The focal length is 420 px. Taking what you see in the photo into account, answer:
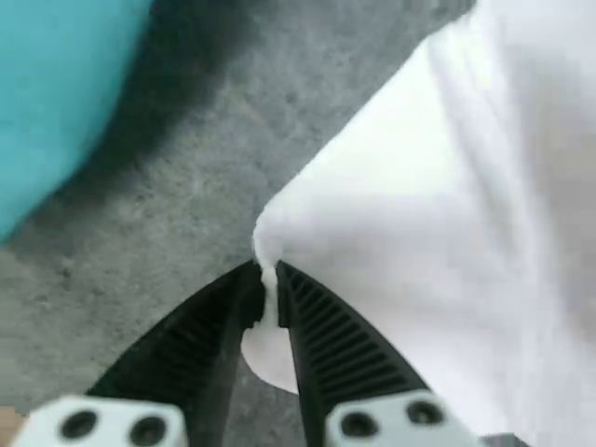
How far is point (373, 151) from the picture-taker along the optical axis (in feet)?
0.37

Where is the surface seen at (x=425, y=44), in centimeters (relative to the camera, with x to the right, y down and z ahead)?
(3.0, -4.0, 9.8)

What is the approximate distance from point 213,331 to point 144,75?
64 mm

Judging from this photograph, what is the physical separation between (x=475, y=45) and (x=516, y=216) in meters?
0.05

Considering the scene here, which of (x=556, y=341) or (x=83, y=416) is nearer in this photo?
(x=83, y=416)

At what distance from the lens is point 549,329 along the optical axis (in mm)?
138

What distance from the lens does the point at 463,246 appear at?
124mm

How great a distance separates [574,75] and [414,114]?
0.04 metres

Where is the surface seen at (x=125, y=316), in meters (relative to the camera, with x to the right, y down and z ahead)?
(-0.057, 0.033, 0.143)

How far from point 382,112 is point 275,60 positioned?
0.097ft

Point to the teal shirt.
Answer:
(57, 84)

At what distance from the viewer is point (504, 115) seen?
10.5 centimetres

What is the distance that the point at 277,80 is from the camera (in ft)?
0.34

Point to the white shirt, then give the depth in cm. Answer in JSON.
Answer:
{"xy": [448, 233], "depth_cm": 12.2}

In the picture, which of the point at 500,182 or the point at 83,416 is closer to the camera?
the point at 83,416

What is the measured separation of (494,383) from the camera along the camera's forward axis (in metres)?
0.15

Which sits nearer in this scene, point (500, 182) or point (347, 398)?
point (347, 398)

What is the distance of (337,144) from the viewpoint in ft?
0.36

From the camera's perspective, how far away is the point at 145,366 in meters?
0.09
